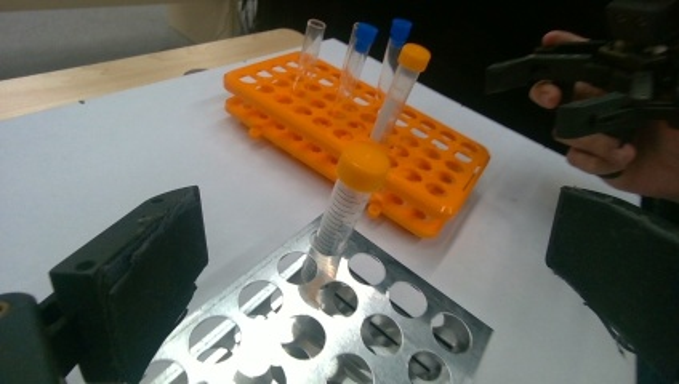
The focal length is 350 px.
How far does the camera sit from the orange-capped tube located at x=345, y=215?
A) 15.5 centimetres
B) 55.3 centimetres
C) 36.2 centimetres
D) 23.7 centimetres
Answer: A) 15.5 centimetres
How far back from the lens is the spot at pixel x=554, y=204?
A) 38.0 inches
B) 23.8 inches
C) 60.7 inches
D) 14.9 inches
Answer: D) 14.9 inches
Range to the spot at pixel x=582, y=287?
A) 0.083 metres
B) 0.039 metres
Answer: A) 0.083 metres
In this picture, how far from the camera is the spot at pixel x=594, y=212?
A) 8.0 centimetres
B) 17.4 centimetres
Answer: A) 8.0 centimetres
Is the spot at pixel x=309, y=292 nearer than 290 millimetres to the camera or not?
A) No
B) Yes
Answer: B) Yes
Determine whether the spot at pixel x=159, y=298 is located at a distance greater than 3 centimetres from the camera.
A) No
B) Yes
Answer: B) Yes
